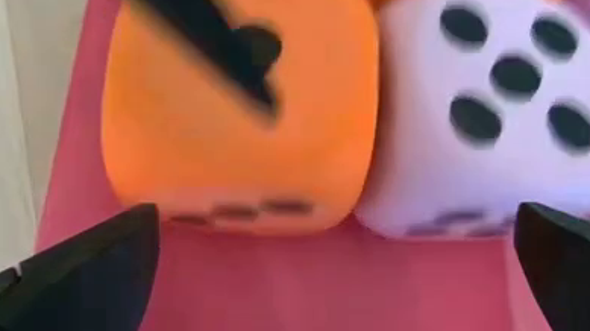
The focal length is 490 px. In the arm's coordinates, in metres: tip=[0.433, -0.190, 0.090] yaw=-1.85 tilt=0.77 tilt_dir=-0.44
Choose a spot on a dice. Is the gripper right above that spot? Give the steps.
Dice: pixel (191, 132)
Spot straight below the gripper: (286, 281)
Gap right in the picture: about -0.036 m
Gap up in the picture: about 0.028 m
Picture right, in the arm's axes = (cos(yaw), sin(yaw)) = (cos(-1.85), sin(-1.85)) = (-0.276, -0.961)
Picture up, in the arm's axes = (-sin(yaw), cos(yaw)) = (0.961, -0.276)
Move = gap right * picture right + gap up * picture up = -0.036 * (-0.276, -0.961) + 0.028 * (0.961, -0.276) = (0.037, 0.027) m
Target = tip + move = (0.433, -0.190) + (0.037, 0.027) = (0.470, -0.163) m
Distance to move = sqrt(0.037^2 + 0.027^2) = 0.046 m
Lined up (within 0.02 m)? 0.046 >= 0.02, so no
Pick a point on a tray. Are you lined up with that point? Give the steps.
Tray: pixel (316, 327)
Spot straight below the gripper: (286, 281)
Gap right in the picture: about 0.012 m
Gap up in the picture: about -0.017 m
Picture right, in the arm's axes = (cos(yaw), sin(yaw)) = (cos(-1.85), sin(-1.85)) = (-0.276, -0.961)
Picture up, in the arm's axes = (-sin(yaw), cos(yaw)) = (0.961, -0.276)
Move = gap right * picture right + gap up * picture up = 0.012 * (-0.276, -0.961) + (-0.017) * (0.961, -0.276) = (-0.020, -0.007) m
Target = tip + move = (0.433, -0.190) + (-0.020, -0.007) = (0.413, -0.197) m
Distance to move = sqrt((-0.020)^2 + (-0.007)^2) = 0.021 m
Lined up (within 0.02 m)? 0.021 >= 0.02, so no
